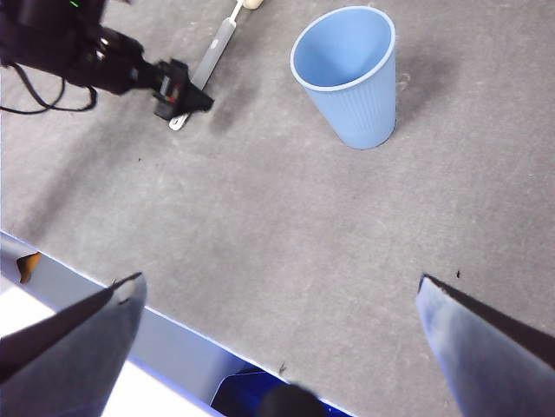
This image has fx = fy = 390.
Could you check if pixel (140, 311) is closer to the camera than 20 cm? -> yes
How far are pixel (475, 394) and pixel (20, 148) from each other? Use a full sentence. -> The actual distance between pixel (475, 394) and pixel (20, 148) is close to 70.9 cm.
Camera distance of pixel (381, 104)? Use a full sentence. -> Pixel (381, 104) has a depth from the camera of 32.0 cm.
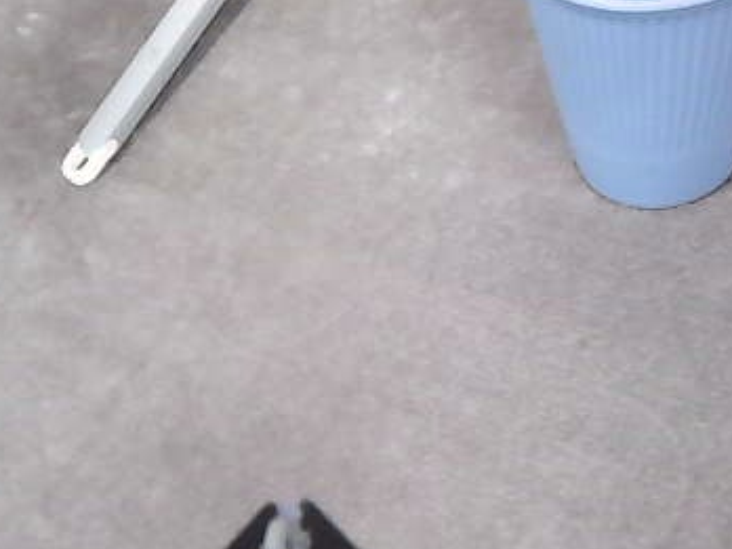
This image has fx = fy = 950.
Could you check if pixel (512, 524) is closer to the camera than 20 cm? -> no
How far are pixel (190, 91) and pixel (202, 72) from each other? Use a full sentence. -> The actual distance between pixel (190, 91) and pixel (202, 72) is close to 1.1 cm.
Camera distance of pixel (202, 72)? Use a full sentence. -> Pixel (202, 72) has a depth from the camera of 43.7 cm.
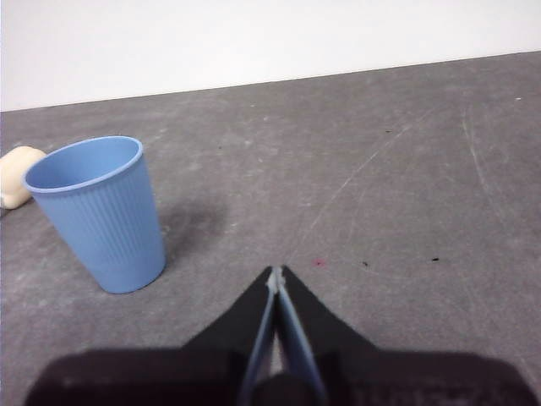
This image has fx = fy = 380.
Could you check if pixel (224, 144) is closer to the camera than 70 cm? -> yes
How far are pixel (224, 144) and pixel (221, 13) from each other? Use a full sentence. -> The actual distance between pixel (224, 144) and pixel (221, 13) is close to 28.9 cm.
Camera distance of pixel (100, 17)? Use a full sentence. -> Pixel (100, 17) has a depth from the camera of 68.0 cm.
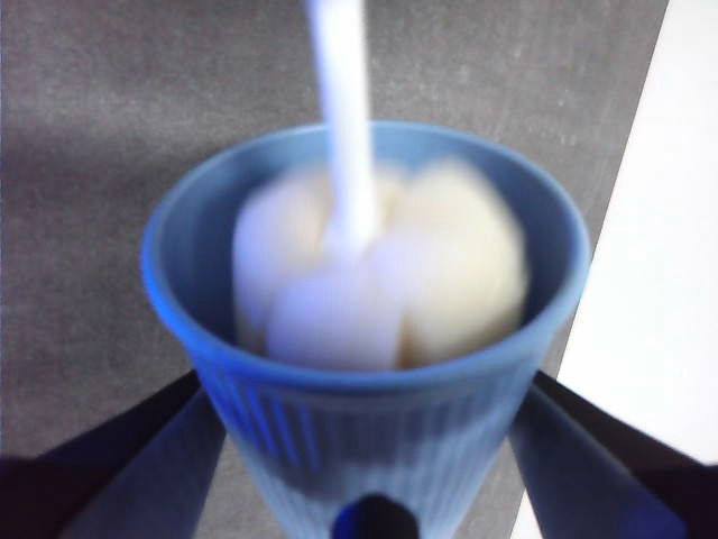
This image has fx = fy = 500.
Could you check if pixel (130, 312) is closer to the camera than 10 cm? -> no
How far are pixel (632, 420) and pixel (671, 186) from each other? Use a full sentence. -> The actual distance between pixel (632, 420) and pixel (671, 186) is close to 32.1 cm.
Camera distance of pixel (632, 420)? Use a full sentence. -> Pixel (632, 420) has a depth from the camera of 70.4 cm.
